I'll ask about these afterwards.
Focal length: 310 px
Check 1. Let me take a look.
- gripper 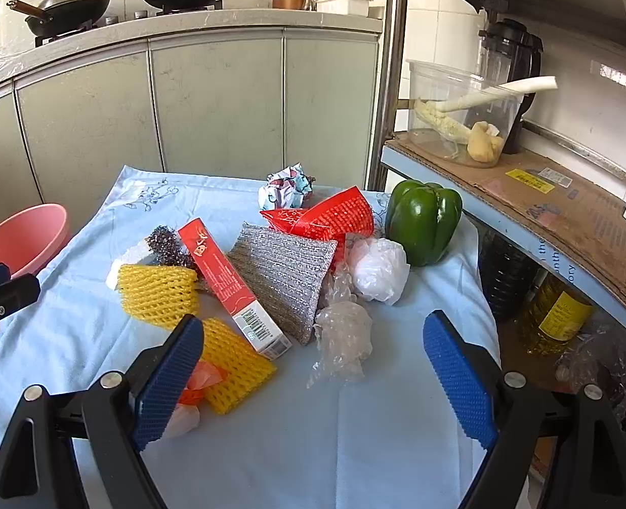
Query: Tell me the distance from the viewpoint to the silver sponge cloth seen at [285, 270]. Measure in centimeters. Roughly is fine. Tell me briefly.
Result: That's 27 cm.
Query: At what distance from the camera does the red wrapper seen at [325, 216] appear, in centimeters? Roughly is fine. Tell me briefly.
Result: Roughly 27 cm from the viewpoint.
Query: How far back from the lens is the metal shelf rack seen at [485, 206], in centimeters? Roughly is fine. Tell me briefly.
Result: Close to 41 cm.
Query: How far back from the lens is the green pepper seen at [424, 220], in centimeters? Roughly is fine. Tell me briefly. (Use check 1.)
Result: Depth: 29 cm.
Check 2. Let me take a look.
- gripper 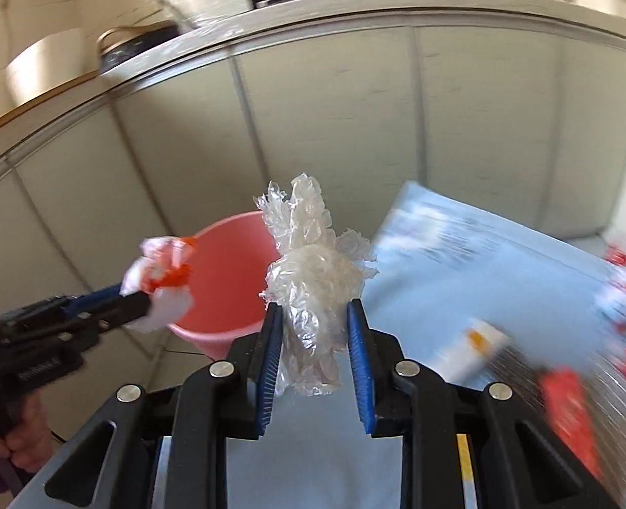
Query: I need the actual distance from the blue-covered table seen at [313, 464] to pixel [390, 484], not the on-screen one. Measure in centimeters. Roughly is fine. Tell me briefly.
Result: Somewhere around 6 cm.
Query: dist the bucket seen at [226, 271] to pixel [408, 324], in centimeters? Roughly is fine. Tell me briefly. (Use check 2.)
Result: Estimated: 30 cm.
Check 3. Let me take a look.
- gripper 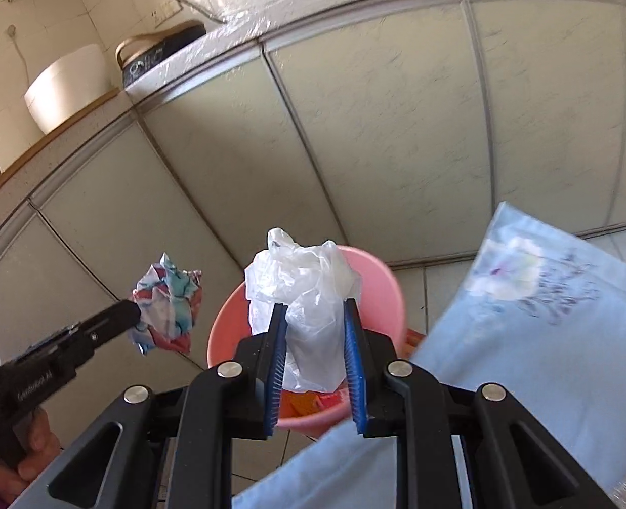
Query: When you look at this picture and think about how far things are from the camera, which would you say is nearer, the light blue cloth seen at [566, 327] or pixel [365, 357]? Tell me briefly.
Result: It's pixel [365, 357].
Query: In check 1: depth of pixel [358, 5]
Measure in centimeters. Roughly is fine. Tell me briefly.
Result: The depth is 76 cm.
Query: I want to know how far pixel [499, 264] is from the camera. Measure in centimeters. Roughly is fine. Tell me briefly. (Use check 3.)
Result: It's 27 cm away.
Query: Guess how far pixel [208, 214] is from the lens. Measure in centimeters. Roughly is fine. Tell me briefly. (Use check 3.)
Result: About 86 cm from the camera.
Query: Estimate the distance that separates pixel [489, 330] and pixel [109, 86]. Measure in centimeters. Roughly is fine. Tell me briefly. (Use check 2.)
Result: I get 92 cm.
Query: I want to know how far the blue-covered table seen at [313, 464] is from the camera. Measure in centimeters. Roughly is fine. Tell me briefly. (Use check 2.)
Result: It's 20 cm away.
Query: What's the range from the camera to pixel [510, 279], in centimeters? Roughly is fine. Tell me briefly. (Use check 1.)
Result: 63 cm, roughly.
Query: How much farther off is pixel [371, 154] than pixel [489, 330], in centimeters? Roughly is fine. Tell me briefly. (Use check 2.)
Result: Pixel [371, 154] sits 48 cm further back.
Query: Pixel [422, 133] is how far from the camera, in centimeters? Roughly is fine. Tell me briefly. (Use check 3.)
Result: About 57 cm.
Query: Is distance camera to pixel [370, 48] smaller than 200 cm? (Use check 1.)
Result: Yes
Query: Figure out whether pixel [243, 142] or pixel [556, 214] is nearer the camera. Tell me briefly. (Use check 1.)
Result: Pixel [556, 214] is nearer the lens.
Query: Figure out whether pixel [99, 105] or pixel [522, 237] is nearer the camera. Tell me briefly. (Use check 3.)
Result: It looks like pixel [522, 237] is nearer.
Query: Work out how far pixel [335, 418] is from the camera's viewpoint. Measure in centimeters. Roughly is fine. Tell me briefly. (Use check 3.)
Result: Roughly 23 cm from the viewpoint.
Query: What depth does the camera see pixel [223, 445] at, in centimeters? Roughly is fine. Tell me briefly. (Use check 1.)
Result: The camera is 18 cm from pixel [223, 445].
